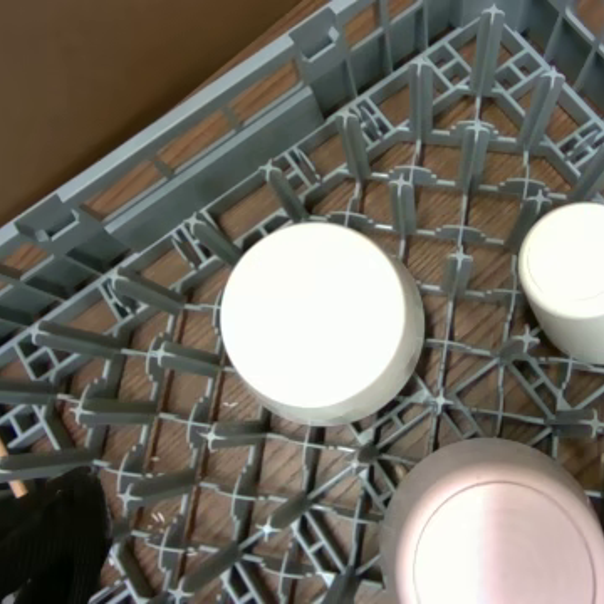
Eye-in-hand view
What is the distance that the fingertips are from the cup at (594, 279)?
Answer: Estimated at 19 cm.
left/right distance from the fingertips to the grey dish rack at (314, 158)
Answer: Maybe 4 cm left.
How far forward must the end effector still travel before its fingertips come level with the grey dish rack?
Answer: 33 cm along the approach axis.
